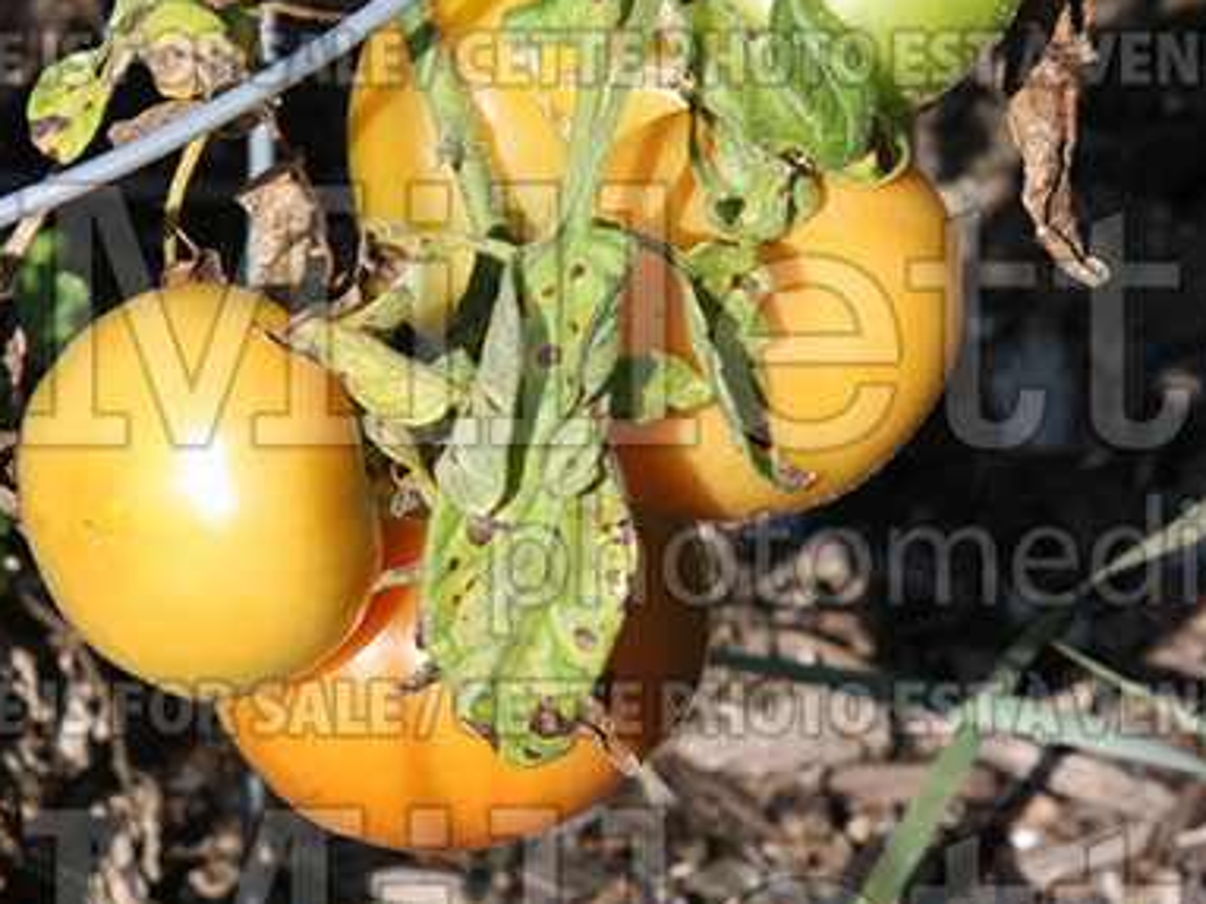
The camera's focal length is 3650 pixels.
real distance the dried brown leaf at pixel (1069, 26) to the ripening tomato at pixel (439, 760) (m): 0.19
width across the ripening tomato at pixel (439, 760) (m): 0.09
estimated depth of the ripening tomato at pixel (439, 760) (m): 0.71
